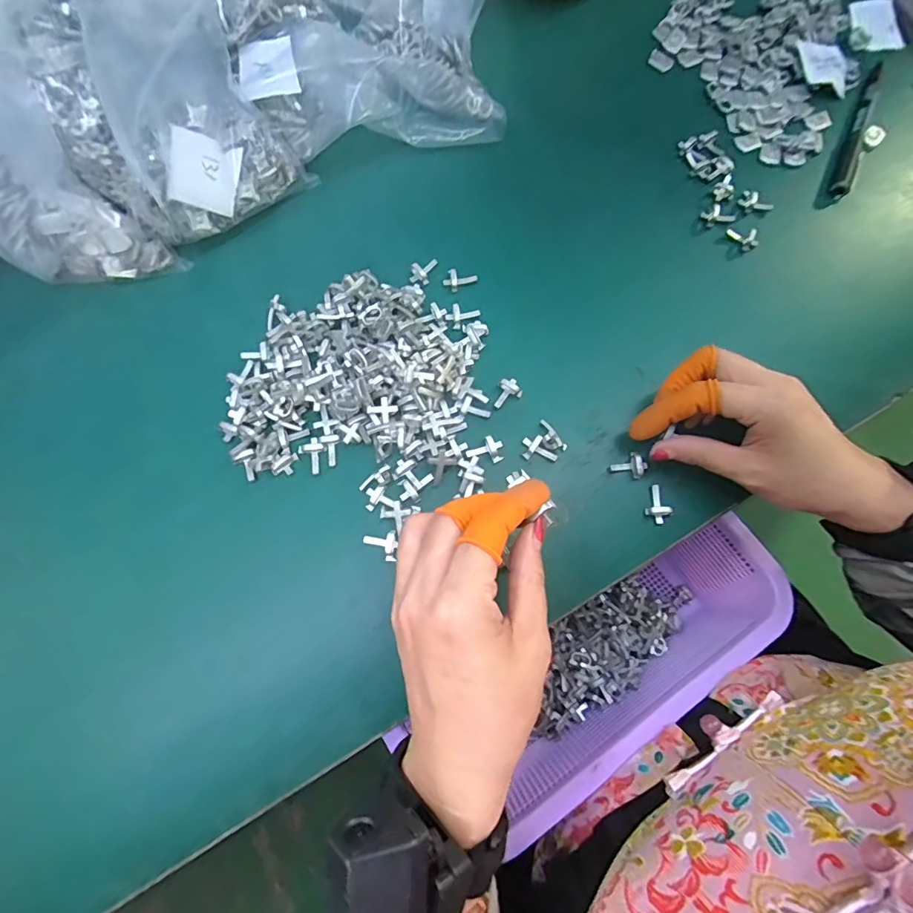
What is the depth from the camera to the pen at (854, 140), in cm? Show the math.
Edges: (881, 62), (834, 200)
Physical size across the view: about 12.1 cm
Apparent size = sqrt((881 - 834)^2 + (200 - 62)^2) = 146 px
Focal length: about 480 px
Distance from the camera = focal length * physical size / apparent size = 480 * 12.1 / 146 = 39.8 cm
